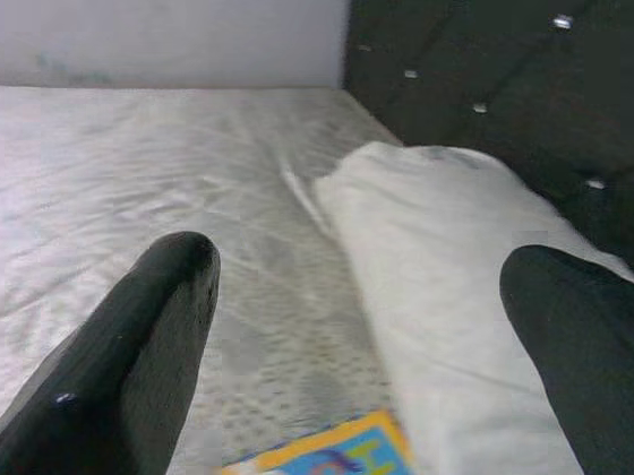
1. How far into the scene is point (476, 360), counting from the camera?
41.2 cm
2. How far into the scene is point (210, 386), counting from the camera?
51.8 cm
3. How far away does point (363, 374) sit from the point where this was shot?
55.0 cm
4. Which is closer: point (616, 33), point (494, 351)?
point (494, 351)
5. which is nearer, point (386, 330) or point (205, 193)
point (386, 330)
